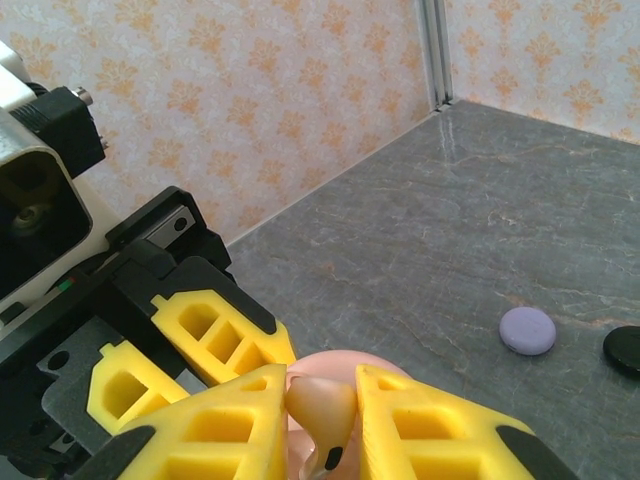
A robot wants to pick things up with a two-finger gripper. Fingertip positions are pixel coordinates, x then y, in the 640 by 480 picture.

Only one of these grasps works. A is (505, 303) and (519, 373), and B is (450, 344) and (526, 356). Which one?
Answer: A

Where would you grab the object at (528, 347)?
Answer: [[488, 330], [567, 341]]

